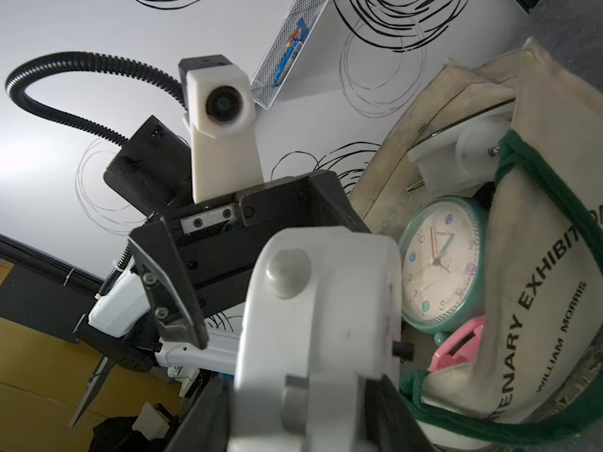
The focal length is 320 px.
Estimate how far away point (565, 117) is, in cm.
22.1
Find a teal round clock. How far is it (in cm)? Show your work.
Position in the image: (441, 244)
Edge pixels: (438, 332), (444, 196)
Span in the image = sqrt((444 - 438)^2 + (332 - 196)^2) = 136 px
Actual span ≈ 12.0 cm
Distance from the camera = focal length * actual span / span in the image = 320 * 12.0 / 136 = 28.2 cm
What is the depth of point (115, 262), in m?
0.748
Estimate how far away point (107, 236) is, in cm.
72.8
